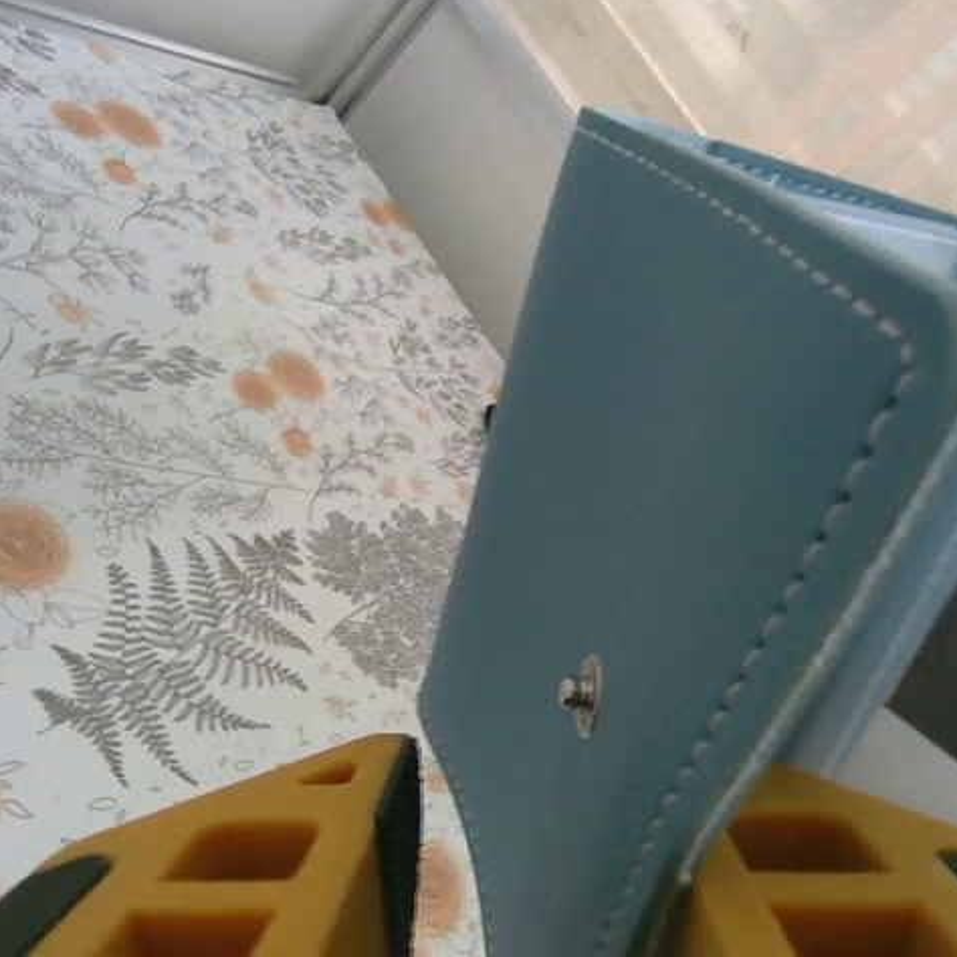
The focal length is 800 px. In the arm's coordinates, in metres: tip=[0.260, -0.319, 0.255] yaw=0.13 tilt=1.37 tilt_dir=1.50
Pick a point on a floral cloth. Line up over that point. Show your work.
Floral cloth: pixel (182, 380)
Where the gripper would land: (520, 768)
Offset right in the picture: about -0.022 m
Offset up in the picture: about 0.307 m
Picture right, in the arm's axes = (cos(yaw), sin(yaw)) = (cos(0.13), sin(0.13)) = (0.992, 0.130)
Picture up, in the arm's axes = (-sin(yaw), cos(yaw)) = (-0.130, 0.992)
Move = offset right * picture right + offset up * picture up = -0.022 * (0.992, 0.130) + 0.307 * (-0.130, 0.992) = (-0.062, 0.302) m
Goal = tip + move = (0.260, -0.319) + (-0.062, 0.302) = (0.198, -0.017) m
Length of the move = sqrt((-0.062)^2 + 0.302^2) = 0.308 m
Lined up before the move (within 0.02 m)? 0.308 >= 0.02, so no
